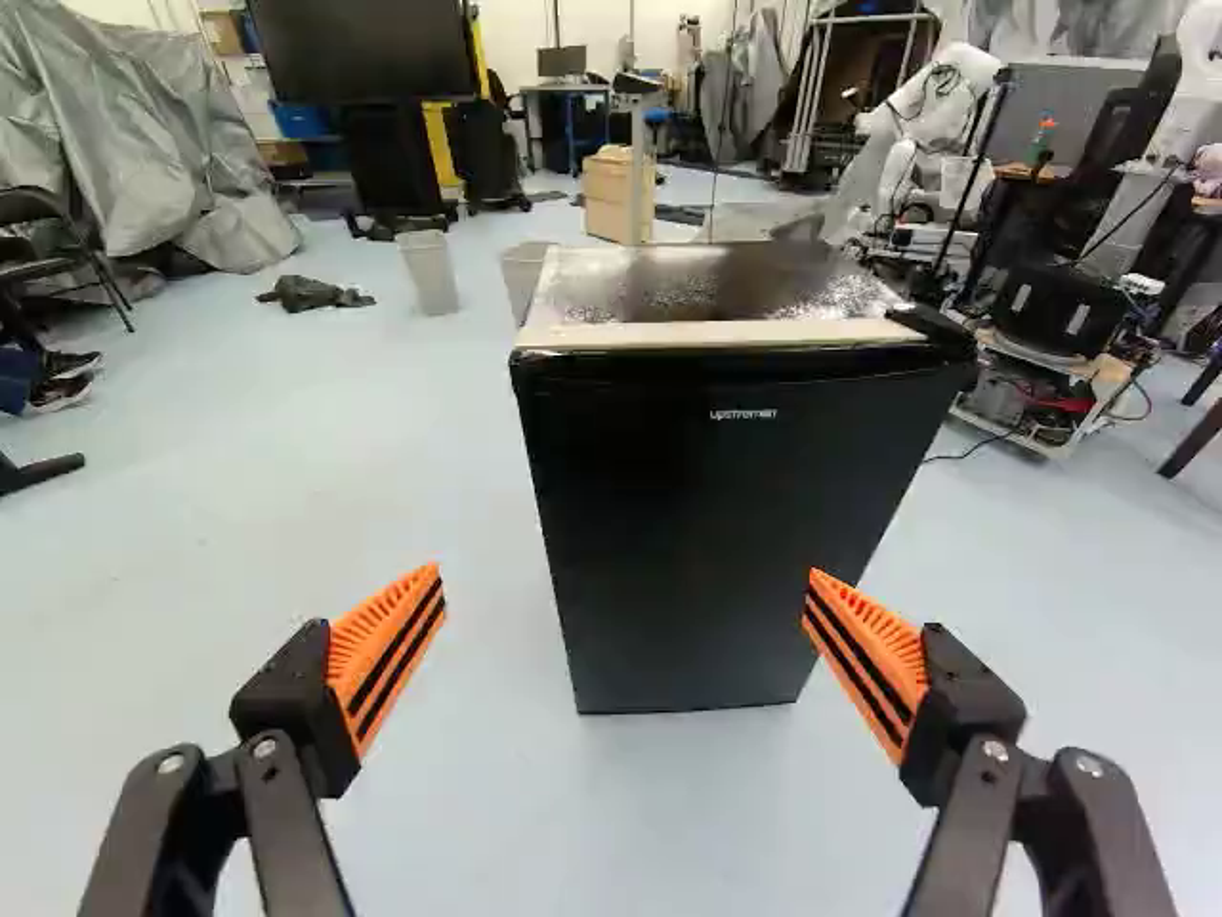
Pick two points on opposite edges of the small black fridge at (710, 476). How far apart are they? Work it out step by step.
Real span ~ 45.6 cm
Opposite edges: (534, 483), (917, 468)
Span in the image = sqrt((917 - 534)**2 + (483 - 468)**2) = 383 px
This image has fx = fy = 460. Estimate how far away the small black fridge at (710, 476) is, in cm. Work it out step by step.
Distance = focal length * real span / span in the image = 460 * 45.6 / 383 = 54.8 cm
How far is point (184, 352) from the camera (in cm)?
226.8
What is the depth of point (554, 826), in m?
0.781
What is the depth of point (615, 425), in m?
0.486
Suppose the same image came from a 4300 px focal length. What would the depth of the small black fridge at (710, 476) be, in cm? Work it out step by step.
Distance = focal length * real span / span in the image = 4300 * 45.6 / 383 = 512.0 cm
